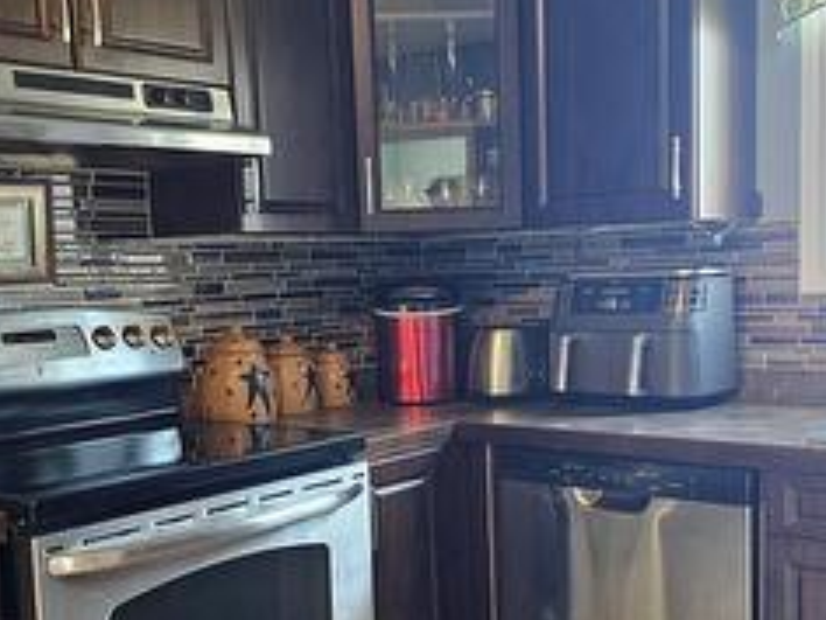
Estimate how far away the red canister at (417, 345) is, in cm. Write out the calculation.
Edges: (416, 283), (416, 406)
Real size: about 30.5 cm
Size in pixels = 406 - 283 = 123 px
Focal length: about 1150 px
Depth = focal length * real size / size in pixels = 1150 * 30.5 / 123 = 285.2 cm
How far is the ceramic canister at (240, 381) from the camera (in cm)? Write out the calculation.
Edges: (235, 326), (235, 424)
Real size: about 22.1 cm
Size in pixels = 424 - 326 = 98 px
Depth = focal length * real size / size in pixels = 1150 * 22.1 / 98 = 259.3 cm
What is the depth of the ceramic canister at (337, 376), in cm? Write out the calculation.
Edges: (329, 343), (338, 409)
Real size: about 16.5 cm
Size in pixels = sqrt((338 - 329)^2 + (409 - 343)^2) = 67 px
Depth = focal length * real size / size in pixels = 1150 * 16.5 / 67 = 283.2 cm
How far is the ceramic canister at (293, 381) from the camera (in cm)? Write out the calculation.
Edges: (286, 335), (300, 415)
Real size: about 19.7 cm
Size in pixels = sqrt((300 - 286)^2 + (415 - 335)^2) = 81 px
Depth = focal length * real size / size in pixels = 1150 * 19.7 / 81 = 279.7 cm
